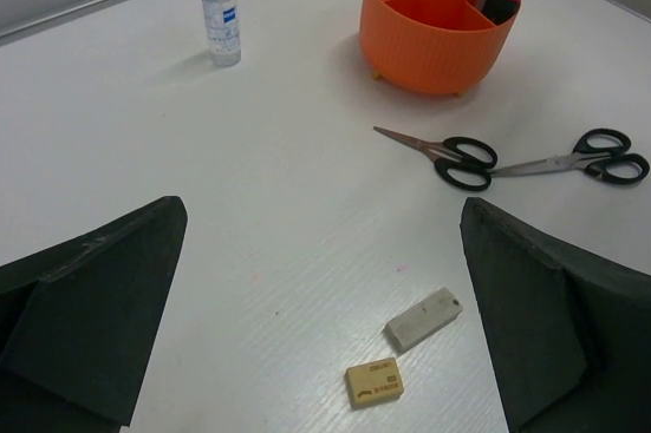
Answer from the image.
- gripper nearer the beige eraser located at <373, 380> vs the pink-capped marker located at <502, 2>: the beige eraser
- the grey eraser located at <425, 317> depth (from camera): 0.318 m
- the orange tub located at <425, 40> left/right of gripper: right
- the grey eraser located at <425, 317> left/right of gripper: right
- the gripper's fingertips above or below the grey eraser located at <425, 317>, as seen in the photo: above
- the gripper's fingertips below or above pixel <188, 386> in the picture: above
